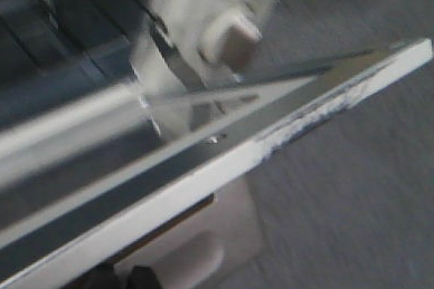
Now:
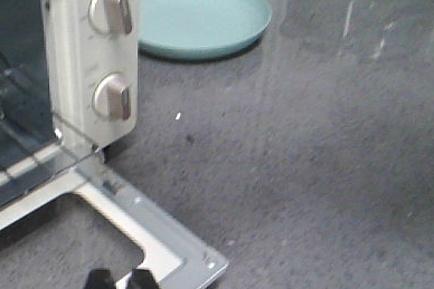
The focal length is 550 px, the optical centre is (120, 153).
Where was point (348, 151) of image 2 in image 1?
out of view
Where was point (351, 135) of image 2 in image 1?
out of view
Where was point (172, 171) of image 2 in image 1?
hidden
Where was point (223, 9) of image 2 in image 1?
out of view
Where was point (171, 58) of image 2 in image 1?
out of view
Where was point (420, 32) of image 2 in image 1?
out of view
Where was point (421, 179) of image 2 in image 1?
out of view
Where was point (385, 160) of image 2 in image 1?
out of view
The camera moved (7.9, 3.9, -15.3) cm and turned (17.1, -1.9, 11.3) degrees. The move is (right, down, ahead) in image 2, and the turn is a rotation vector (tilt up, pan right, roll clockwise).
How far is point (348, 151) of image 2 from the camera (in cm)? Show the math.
In image 1: out of view, so can't triangulate
Depth by eye ≈ 50.2 cm
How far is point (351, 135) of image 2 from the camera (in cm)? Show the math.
In image 1: out of view, so can't triangulate
Depth by eye ≈ 51.9 cm
